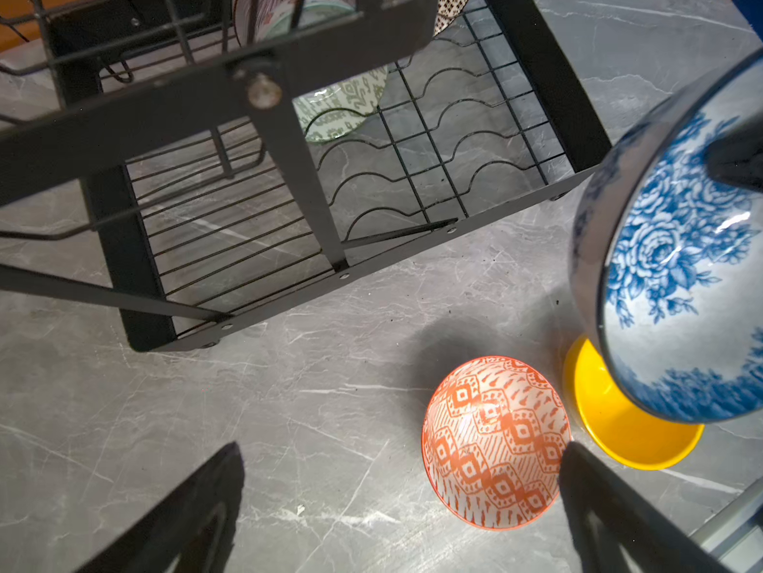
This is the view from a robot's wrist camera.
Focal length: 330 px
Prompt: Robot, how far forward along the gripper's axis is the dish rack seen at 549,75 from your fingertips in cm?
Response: Looks like 29.7 centimeters.

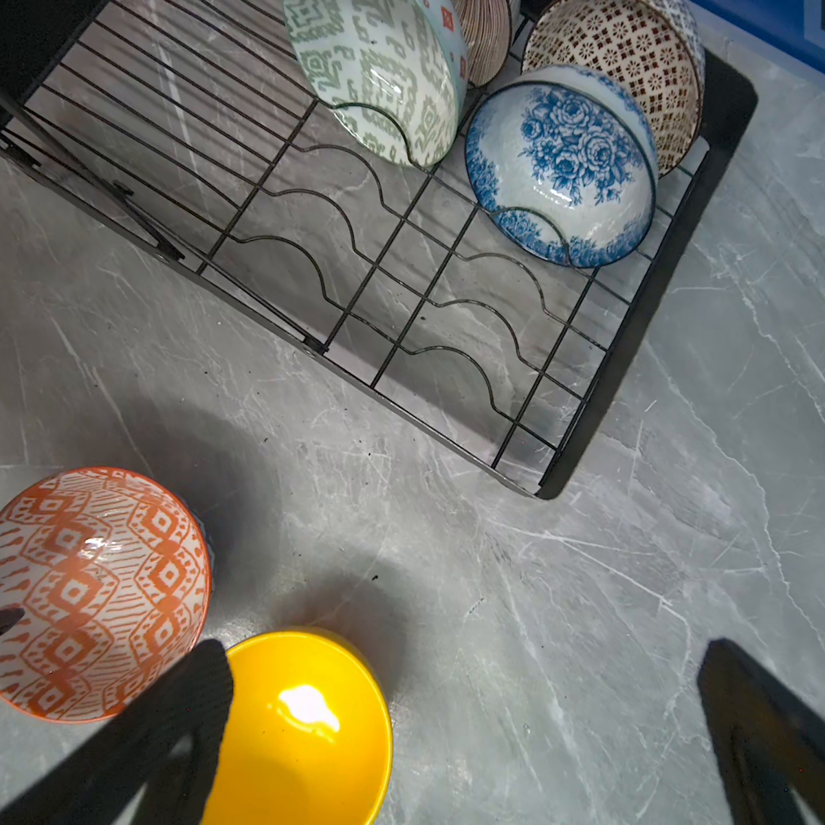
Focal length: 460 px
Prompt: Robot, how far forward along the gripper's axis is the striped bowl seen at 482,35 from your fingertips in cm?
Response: Looks like 27.6 centimeters.

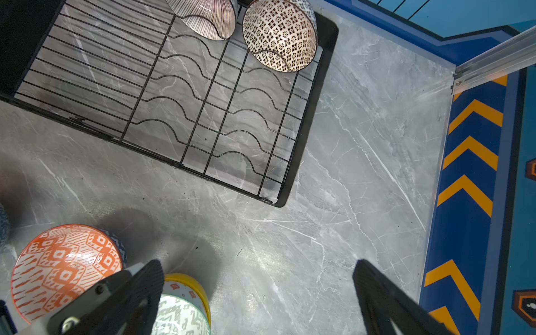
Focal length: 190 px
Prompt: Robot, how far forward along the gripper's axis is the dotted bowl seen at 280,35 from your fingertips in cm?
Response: Looks like 29.7 centimeters.

